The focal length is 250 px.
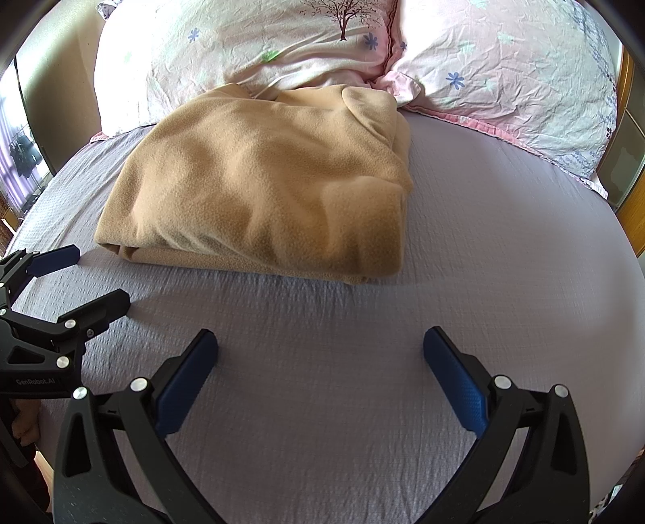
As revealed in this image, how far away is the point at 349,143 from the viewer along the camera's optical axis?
0.414 feet

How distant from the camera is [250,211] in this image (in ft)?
0.309

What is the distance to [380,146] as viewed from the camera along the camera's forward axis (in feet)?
0.404

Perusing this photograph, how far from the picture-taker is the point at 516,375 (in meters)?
0.097

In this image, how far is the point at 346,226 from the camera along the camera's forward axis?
83 mm

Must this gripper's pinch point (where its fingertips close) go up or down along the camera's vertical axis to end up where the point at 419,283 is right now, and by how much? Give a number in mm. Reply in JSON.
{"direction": "up", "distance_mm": 25}

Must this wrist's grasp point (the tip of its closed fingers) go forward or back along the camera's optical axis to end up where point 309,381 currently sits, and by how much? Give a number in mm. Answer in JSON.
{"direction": "back", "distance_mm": 25}

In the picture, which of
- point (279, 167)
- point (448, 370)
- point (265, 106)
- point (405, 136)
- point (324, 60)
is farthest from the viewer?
point (324, 60)

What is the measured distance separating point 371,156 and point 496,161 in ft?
0.726

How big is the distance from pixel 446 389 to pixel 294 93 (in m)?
0.296

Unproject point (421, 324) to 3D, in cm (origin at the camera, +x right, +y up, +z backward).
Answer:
(5.2, -3.2, -11.9)

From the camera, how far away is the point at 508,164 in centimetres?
22.3

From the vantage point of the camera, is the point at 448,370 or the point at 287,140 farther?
the point at 287,140

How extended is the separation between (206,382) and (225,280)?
5.8cm

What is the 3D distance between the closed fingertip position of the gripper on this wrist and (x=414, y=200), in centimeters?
11.7

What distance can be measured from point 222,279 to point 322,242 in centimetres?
7.7

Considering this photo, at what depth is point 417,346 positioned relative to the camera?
11.2 cm

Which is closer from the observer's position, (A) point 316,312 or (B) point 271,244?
(B) point 271,244

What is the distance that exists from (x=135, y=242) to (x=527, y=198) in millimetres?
339

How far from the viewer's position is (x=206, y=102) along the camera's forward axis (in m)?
0.153

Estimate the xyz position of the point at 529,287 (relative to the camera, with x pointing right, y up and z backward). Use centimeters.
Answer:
(14.6, -1.7, -12.8)

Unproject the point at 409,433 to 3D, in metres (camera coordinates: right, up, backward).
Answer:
(0.040, -0.077, -0.088)

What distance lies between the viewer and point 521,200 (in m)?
0.183

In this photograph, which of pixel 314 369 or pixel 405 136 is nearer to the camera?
pixel 314 369

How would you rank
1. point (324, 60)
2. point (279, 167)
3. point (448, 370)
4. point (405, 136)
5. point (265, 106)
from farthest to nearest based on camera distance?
point (324, 60) → point (405, 136) → point (265, 106) → point (279, 167) → point (448, 370)

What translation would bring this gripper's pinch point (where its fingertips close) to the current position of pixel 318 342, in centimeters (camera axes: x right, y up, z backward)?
(-0.3, -0.1, 1.5)

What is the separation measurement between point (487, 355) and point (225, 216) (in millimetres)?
147
